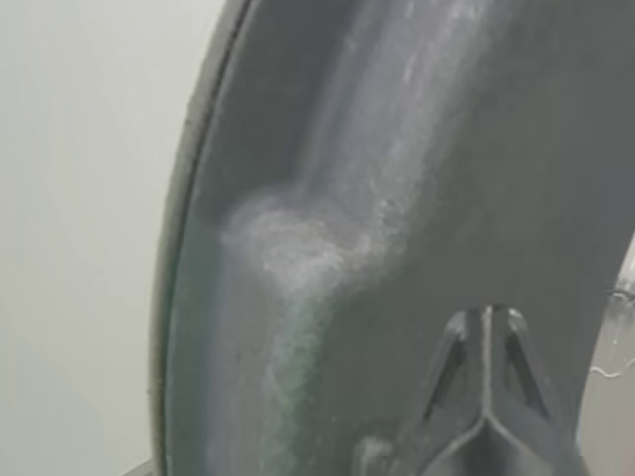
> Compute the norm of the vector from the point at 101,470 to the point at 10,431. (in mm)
138 mm
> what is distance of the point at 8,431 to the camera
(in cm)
82.4 cm
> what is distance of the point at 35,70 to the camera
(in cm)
70.8 cm
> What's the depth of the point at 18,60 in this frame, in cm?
69.7 cm
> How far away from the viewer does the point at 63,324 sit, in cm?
81.8 cm
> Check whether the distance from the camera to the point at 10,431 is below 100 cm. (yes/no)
yes
